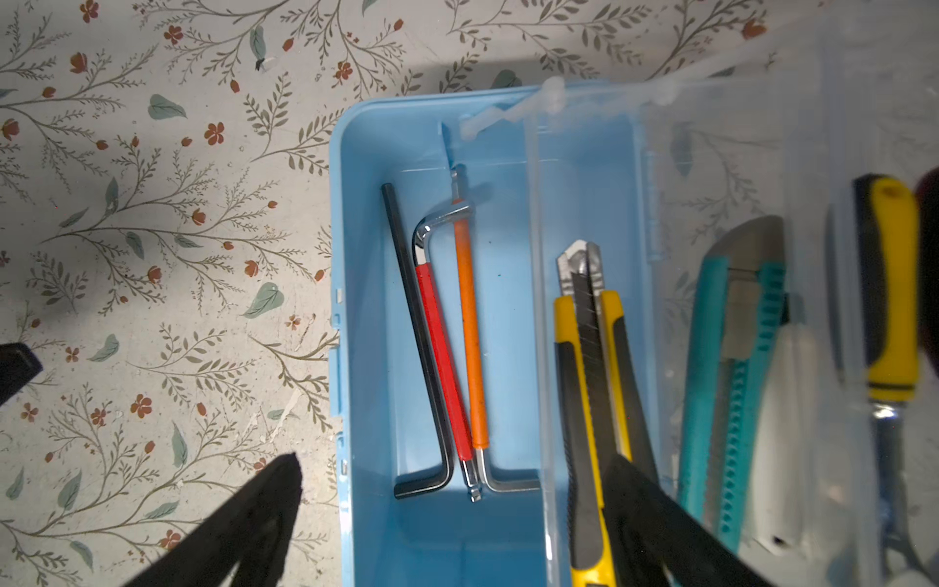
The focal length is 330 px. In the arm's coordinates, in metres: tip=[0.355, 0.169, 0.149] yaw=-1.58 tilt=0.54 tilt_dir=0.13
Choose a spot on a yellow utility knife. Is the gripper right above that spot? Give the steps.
Yellow utility knife: pixel (589, 386)
Where the gripper would land: (465, 378)
Gap right in the picture ≈ 0.057 m
Gap up in the picture ≈ 0.014 m (as if seen from straight overhead; perspective puts the point's pixel below the landing spot)
Picture right, in the arm's axes = (cos(yaw), sin(yaw)) = (cos(-1.58), sin(-1.58)) = (-0.009, -1.000)
Picture up, in the arm's axes = (-sin(yaw), cos(yaw)) = (1.000, -0.009)
Move = gap right * picture right + gap up * picture up = 0.057 * (-0.009, -1.000) + 0.014 * (1.000, -0.009) = (0.013, -0.057) m
Target = tip + move = (0.355, 0.169) + (0.013, -0.057) = (0.368, 0.112) m
Length of the move = sqrt(0.013^2 + (-0.057)^2) = 0.058 m
Lined up (within 0.02 m)? 0.058 >= 0.02, so no
